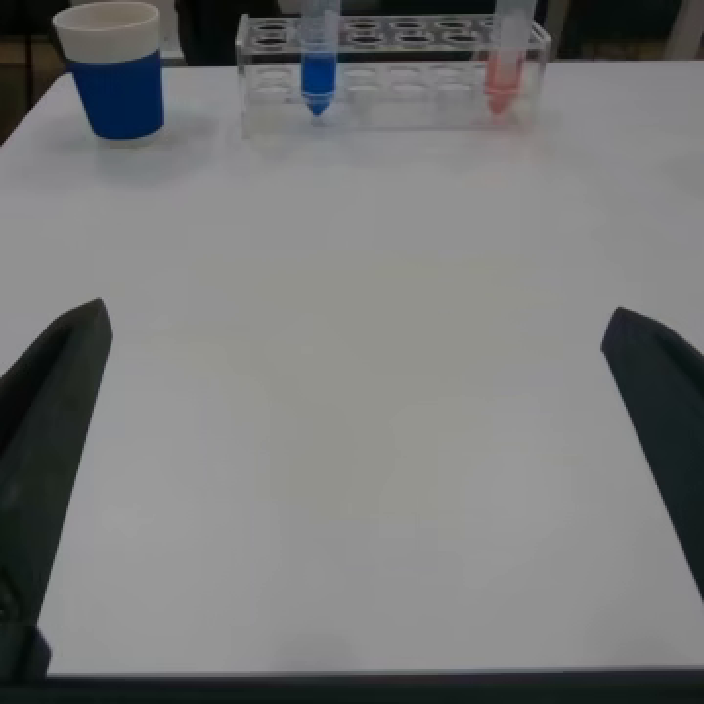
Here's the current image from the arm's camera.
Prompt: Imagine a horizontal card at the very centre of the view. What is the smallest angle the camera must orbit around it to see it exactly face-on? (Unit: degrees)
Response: 47

